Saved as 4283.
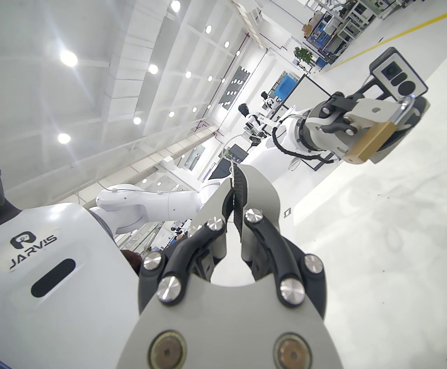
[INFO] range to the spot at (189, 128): 6.2 m
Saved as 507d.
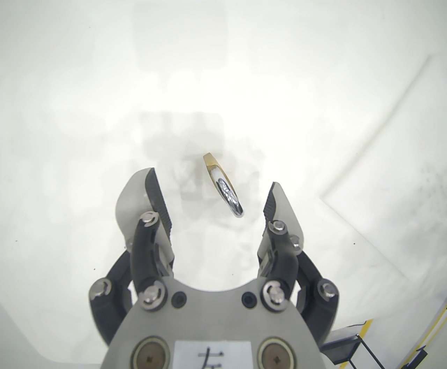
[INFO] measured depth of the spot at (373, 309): 0.3 m
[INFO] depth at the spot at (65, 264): 0.2 m
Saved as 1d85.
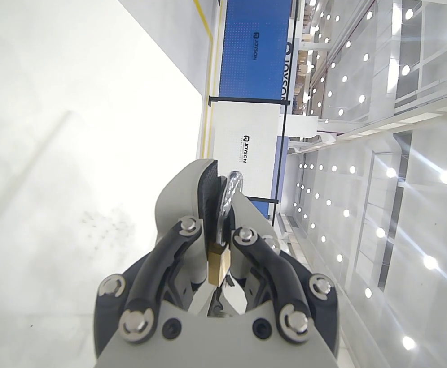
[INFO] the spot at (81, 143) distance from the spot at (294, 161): 8.3 m
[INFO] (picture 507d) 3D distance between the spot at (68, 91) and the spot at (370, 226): 0.4 m
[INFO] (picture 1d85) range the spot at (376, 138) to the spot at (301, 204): 3.4 m
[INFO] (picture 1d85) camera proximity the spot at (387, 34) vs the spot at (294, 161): the spot at (387, 34)
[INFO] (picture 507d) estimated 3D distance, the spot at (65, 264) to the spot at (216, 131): 0.2 m
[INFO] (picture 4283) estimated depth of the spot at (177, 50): 3.8 m
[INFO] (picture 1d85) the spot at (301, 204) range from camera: 8.0 m
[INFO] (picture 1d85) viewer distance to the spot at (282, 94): 2.9 m
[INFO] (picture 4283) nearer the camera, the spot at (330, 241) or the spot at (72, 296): the spot at (72, 296)
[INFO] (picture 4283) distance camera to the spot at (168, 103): 4.7 m
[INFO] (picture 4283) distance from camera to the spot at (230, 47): 5.4 m
